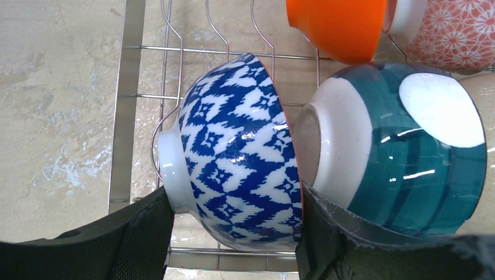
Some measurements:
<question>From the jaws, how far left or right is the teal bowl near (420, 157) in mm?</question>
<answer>Right by 79 millimeters.</answer>
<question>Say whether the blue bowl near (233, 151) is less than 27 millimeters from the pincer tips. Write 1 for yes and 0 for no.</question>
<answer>0</answer>
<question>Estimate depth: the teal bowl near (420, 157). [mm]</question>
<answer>About 105 millimeters.</answer>
